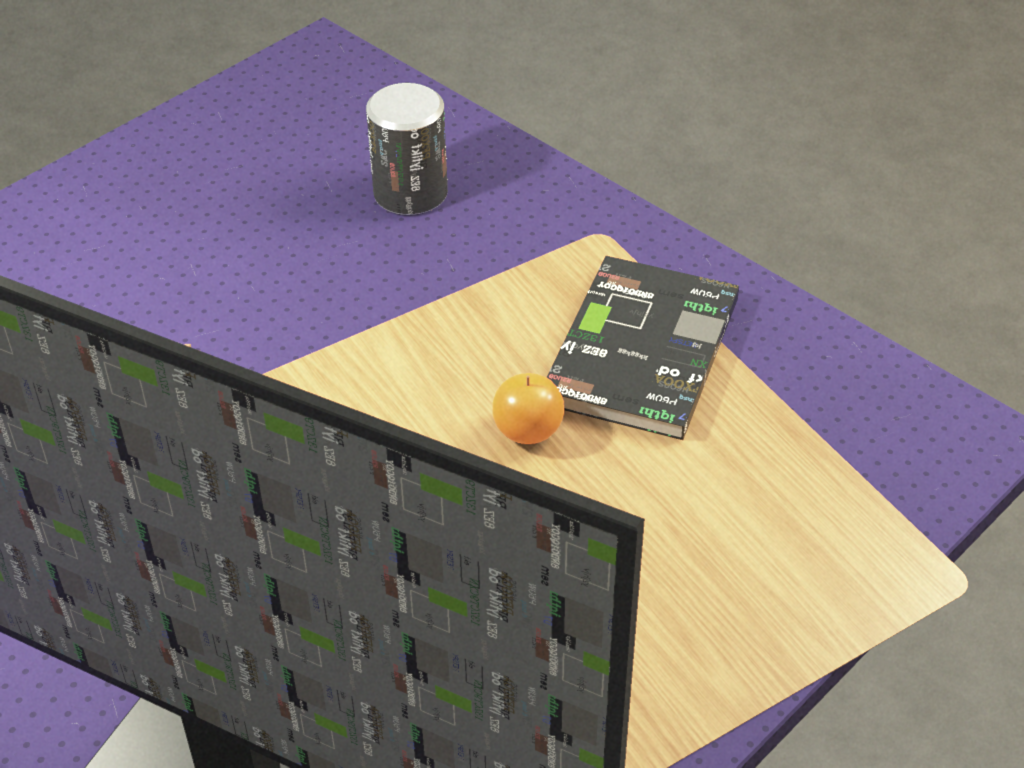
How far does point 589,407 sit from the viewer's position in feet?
4.57

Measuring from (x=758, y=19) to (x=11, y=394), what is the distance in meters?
2.83

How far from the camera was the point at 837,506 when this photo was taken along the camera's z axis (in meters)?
1.32

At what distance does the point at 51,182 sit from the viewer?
1.63 meters

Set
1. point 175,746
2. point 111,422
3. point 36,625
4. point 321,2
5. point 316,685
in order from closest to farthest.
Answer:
1. point 111,422
2. point 316,685
3. point 36,625
4. point 175,746
5. point 321,2

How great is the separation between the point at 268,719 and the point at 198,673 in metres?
0.05

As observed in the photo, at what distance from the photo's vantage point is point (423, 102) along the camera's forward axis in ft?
5.05

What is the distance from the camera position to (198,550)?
2.930 ft

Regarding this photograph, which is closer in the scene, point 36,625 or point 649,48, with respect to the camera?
point 36,625

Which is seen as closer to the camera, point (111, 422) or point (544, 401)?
point (111, 422)

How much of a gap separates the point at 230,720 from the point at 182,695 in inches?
1.42

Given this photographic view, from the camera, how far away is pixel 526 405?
1337mm

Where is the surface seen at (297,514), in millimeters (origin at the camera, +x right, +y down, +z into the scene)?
(-109, 66, 820)

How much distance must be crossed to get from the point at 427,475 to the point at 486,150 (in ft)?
3.16

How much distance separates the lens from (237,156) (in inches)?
65.40

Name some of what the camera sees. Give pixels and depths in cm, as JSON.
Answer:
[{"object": "can", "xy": [407, 148], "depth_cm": 153.0}]

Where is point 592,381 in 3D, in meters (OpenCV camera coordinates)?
(0.070, -0.002, 1.403)

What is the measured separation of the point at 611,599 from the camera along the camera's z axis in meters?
0.74
